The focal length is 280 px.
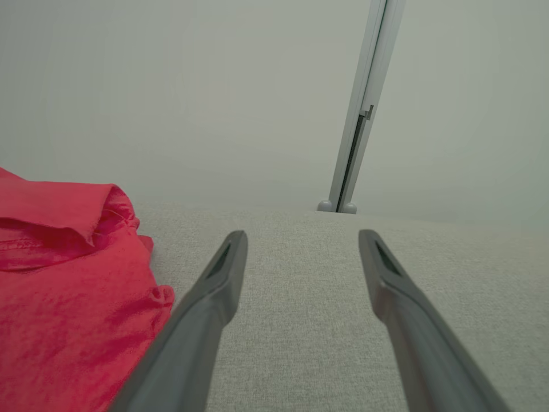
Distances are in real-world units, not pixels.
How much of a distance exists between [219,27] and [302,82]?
19.6 cm

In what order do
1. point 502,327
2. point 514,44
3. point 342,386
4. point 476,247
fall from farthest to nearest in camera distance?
point 514,44, point 476,247, point 502,327, point 342,386

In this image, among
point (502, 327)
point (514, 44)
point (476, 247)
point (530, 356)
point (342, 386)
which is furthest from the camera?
point (514, 44)

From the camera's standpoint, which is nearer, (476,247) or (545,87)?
(476,247)

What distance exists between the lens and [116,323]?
18.3 cm

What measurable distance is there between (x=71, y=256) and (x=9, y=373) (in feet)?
0.234

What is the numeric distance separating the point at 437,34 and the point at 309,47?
0.930 ft

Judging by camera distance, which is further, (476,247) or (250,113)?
(250,113)

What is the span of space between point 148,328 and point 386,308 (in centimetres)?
17.7

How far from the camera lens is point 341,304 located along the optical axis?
0.816 ft

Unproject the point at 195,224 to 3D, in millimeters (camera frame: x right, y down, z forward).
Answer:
(-98, 23, 367)

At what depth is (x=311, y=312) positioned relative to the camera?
0.239 m

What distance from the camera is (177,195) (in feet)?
2.488

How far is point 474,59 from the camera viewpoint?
59.9 centimetres

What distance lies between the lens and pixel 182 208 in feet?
1.343

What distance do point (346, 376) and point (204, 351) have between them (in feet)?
0.534

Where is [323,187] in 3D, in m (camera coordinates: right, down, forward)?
(0.134, -0.051, 0.753)

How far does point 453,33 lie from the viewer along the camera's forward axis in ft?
1.897

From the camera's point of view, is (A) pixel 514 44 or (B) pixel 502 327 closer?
(B) pixel 502 327

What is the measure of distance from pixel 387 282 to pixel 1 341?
0.646ft

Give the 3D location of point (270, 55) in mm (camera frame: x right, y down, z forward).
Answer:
(-6, -318, 610)

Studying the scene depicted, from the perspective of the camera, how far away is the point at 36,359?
158 millimetres

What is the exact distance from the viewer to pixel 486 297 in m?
0.270
